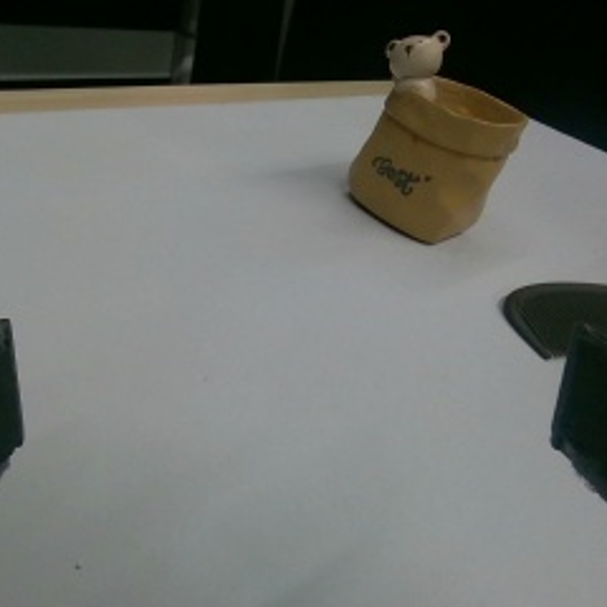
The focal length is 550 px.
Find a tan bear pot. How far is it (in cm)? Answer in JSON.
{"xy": [426, 168], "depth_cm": 30.8}
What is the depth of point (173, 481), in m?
0.174
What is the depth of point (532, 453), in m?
0.216
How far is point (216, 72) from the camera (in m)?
2.039
